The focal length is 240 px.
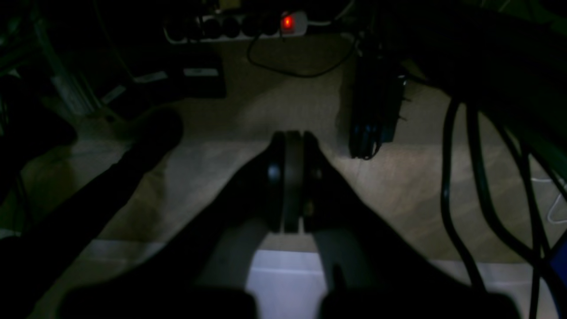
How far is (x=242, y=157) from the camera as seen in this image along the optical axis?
2.520 feet

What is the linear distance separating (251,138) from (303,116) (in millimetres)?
172

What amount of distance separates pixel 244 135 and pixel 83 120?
49.4 centimetres

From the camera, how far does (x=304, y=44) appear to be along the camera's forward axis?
1.904ft

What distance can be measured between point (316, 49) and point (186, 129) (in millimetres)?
438

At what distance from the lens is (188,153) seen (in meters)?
0.772

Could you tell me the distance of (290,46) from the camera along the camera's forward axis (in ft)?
1.919

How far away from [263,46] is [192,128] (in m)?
0.320

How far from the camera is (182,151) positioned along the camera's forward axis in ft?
2.517

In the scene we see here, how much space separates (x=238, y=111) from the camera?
27.01 inches

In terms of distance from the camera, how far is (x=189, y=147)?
75.8cm

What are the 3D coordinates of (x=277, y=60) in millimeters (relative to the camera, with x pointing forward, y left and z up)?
(606, 28, 255)

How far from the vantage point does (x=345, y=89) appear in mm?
635

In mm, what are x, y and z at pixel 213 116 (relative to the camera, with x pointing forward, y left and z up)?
(699, 218, 133)
